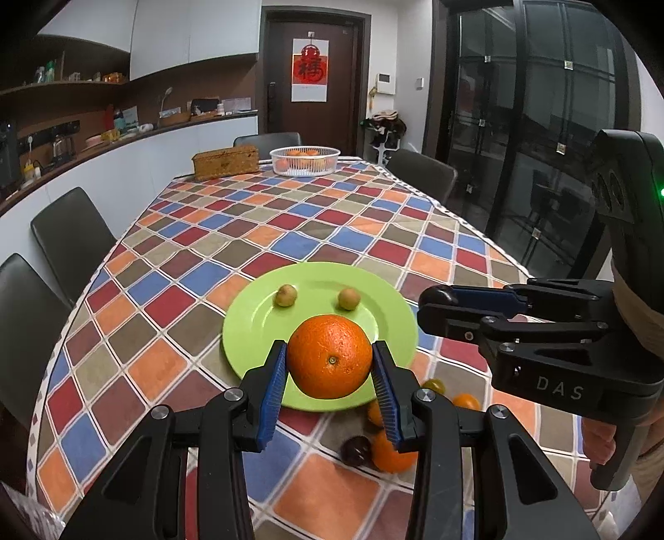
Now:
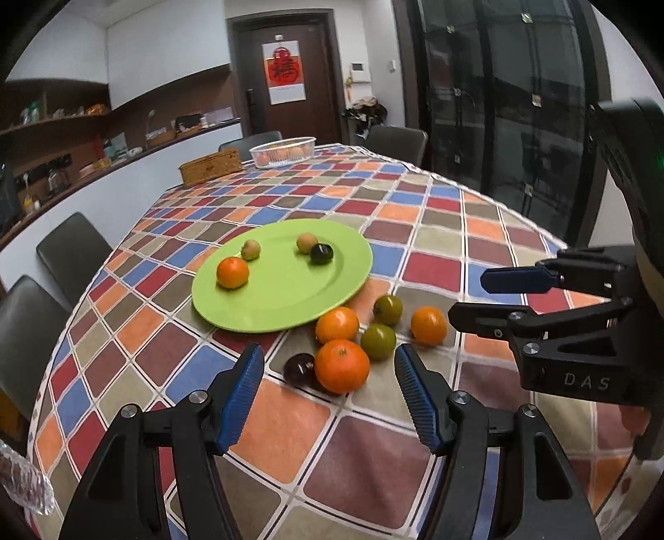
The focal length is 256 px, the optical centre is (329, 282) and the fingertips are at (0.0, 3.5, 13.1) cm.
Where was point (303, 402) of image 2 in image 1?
[356, 478]
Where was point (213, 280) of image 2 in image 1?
[246, 329]
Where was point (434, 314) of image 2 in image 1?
[471, 402]
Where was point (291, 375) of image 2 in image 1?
[349, 458]
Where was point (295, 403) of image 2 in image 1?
[348, 478]
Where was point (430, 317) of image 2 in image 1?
[468, 404]
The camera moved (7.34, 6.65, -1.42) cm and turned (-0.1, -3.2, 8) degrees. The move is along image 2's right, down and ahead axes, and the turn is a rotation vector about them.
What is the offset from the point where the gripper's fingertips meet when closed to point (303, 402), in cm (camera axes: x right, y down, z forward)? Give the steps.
Same point in image 1: (356, 478)
Lens distortion: too large to triangulate
Estimated depth: about 17.9 cm
Right of the camera: about -2.0 cm
Down from the camera: about 9.2 cm
From the fingertips = (right, down, depth) - fingertips = (-2.0, 9.2, 17.9) - (0.0, 3.5, 13.1) = (-2.0, 5.7, 4.8) cm
Would closing now pinch that exact spot? no
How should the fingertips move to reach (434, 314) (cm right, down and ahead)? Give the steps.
Same point in image 1: (471, 402)
Lens distortion: too large to triangulate
Estimated depth: about 20.0 cm
Right of the camera: about 8.8 cm
Down from the camera: about 2.7 cm
From the fingertips = (right, down, depth) - fingertips = (8.8, 2.7, 20.0) - (0.0, 3.5, 13.1) = (8.8, -0.8, 6.9) cm
Would closing now pinch that exact spot? no
